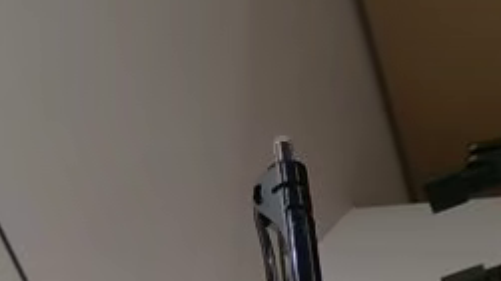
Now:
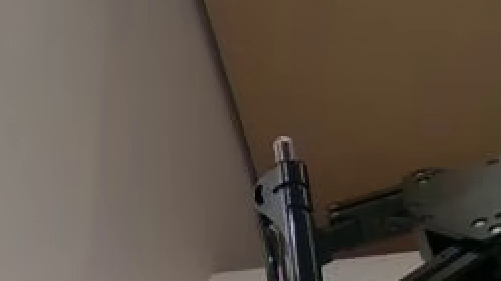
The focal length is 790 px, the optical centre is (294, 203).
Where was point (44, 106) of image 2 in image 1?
[193, 41]
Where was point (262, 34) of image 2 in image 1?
out of view
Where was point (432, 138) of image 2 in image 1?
out of view
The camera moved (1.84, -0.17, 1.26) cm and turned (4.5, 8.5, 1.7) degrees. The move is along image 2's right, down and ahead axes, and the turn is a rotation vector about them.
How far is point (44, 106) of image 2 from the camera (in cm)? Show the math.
In image 1: (193, 41)
Lens distortion: small
Corrected for the turn = (193, 41) rotated by (-4.5, -8.5, -1.7) degrees = (69, 106)
Parallax in x = 69 - 44 = 25 px
Pixels from centre = 69 - 294 = -225 px
Depth = (focal length * move right - pixels from centre * move ahead) / parallax = (790 * 1.84 - (-225) * 1.26) / 25 = (1453.6 - (-283.5)) / 25 = 1737.1 / 25 = 69.5 cm
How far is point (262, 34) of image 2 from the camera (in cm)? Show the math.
In image 1: out of view, so can't triangulate
Depth by eye ~ 90.3 cm
